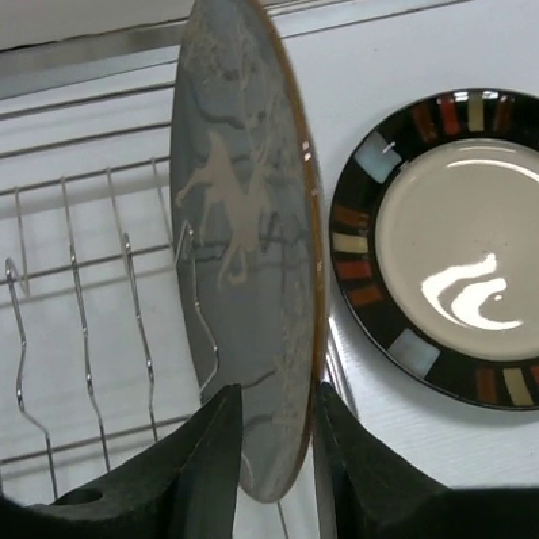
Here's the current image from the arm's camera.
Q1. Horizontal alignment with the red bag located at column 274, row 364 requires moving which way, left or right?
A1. not in view

Q2. Lateral offset direction of the striped-rim plate located at column 489, row 244 relative to the TCP: left or right?
A2. right

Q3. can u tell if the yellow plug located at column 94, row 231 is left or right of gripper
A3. yellow plug not visible

